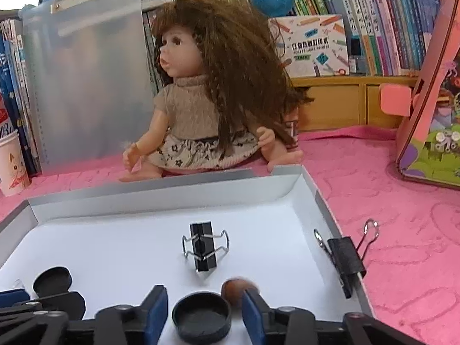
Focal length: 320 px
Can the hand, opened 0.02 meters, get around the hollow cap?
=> Nope
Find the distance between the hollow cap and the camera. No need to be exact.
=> 0.18 meters
